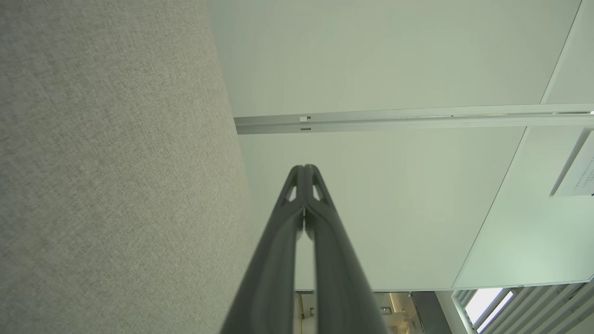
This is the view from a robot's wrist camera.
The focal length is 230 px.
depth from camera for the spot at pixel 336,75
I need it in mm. 654
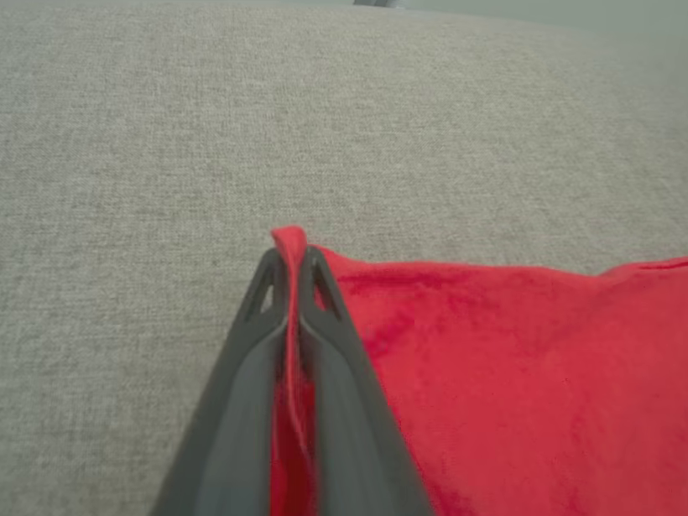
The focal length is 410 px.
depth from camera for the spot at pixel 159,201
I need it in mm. 135
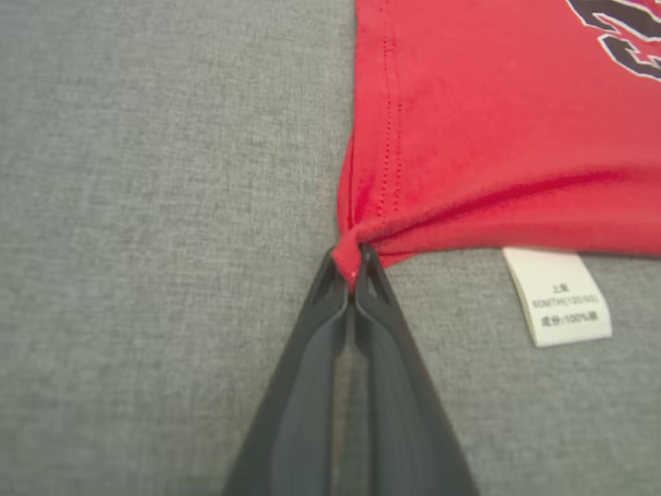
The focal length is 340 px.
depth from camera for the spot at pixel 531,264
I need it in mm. 103
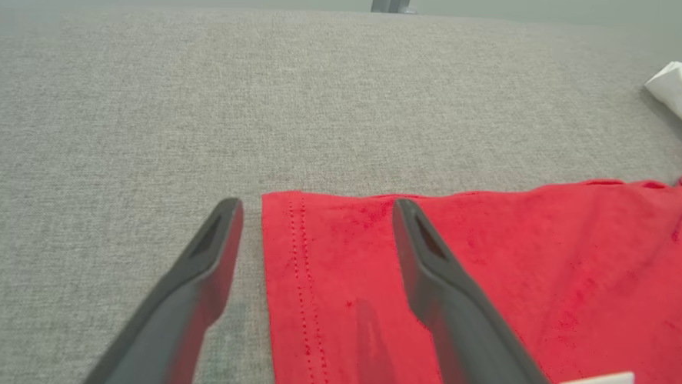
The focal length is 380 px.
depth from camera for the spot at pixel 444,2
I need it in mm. 674
